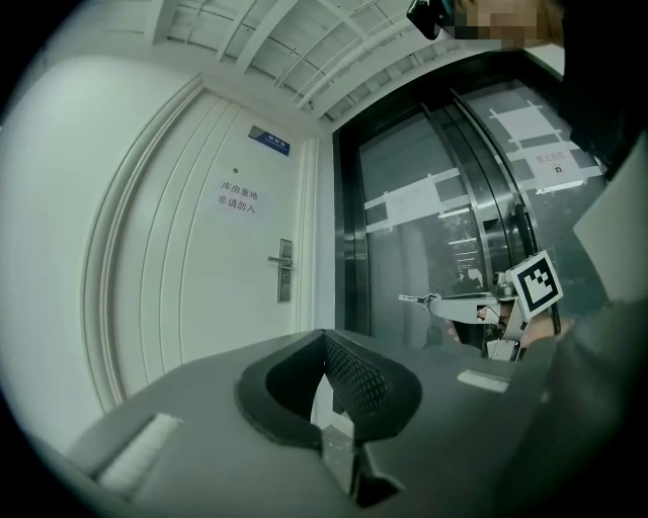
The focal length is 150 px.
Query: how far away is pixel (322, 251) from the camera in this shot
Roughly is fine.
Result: 967 millimetres
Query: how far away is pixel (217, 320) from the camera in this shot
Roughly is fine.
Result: 535 millimetres
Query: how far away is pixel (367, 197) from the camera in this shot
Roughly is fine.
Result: 1097 millimetres
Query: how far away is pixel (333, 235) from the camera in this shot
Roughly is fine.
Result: 1066 millimetres
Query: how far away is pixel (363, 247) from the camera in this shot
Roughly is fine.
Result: 1036 millimetres
